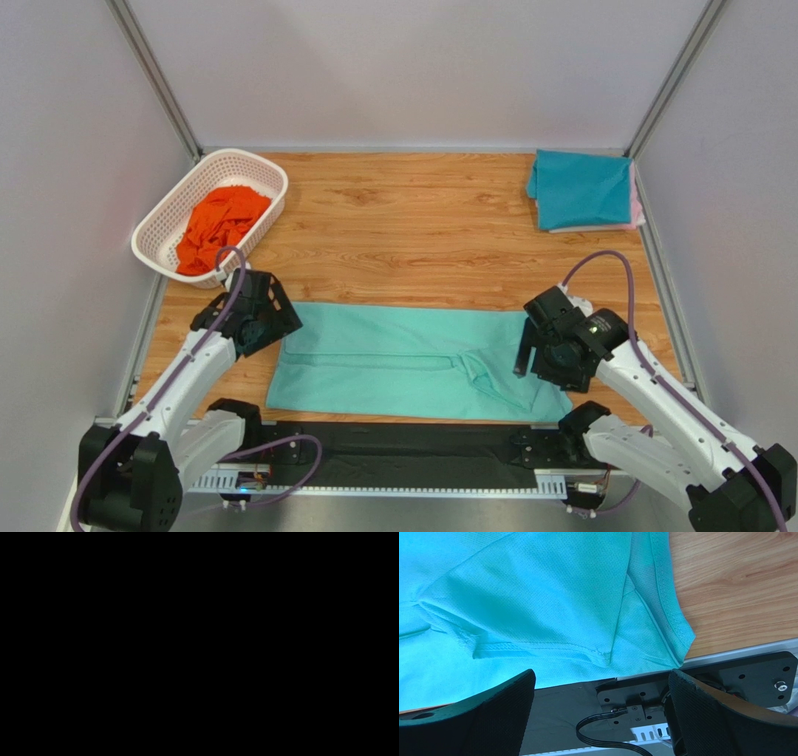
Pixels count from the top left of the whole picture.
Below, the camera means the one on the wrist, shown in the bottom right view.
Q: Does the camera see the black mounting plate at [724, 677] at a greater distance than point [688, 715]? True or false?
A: True
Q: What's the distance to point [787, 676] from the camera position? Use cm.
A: About 21.9cm
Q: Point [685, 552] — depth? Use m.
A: About 0.170m
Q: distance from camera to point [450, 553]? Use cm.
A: About 18.4cm
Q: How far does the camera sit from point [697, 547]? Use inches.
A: About 6.6in
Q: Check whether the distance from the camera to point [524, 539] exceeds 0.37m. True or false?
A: False
